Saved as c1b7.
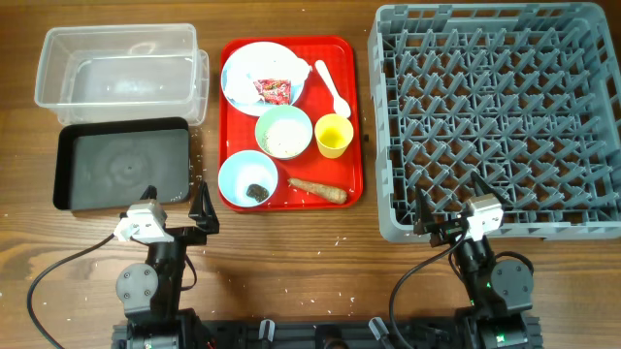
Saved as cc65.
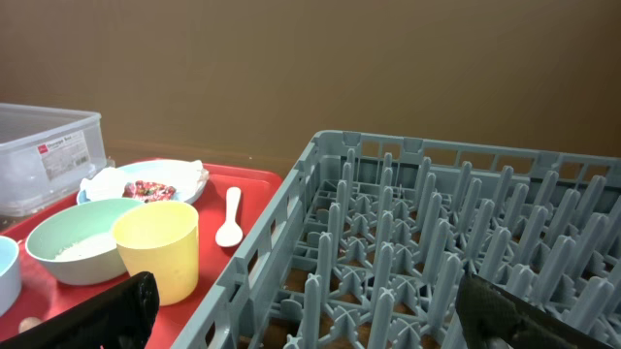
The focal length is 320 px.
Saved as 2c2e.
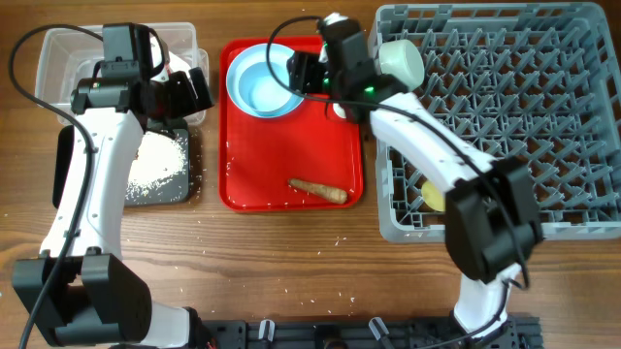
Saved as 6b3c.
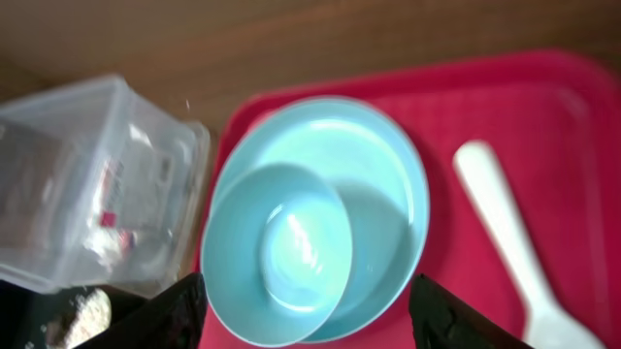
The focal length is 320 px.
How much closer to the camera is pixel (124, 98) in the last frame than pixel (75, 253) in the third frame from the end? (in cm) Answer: 8.6 cm
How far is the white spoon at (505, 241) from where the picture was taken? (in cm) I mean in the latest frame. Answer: approx. 18.4 cm
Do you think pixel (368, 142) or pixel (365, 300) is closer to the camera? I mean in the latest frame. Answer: pixel (365, 300)
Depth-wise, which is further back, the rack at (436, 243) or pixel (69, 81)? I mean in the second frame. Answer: pixel (69, 81)
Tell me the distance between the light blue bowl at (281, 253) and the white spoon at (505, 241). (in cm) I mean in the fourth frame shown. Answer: approx. 15.8 cm
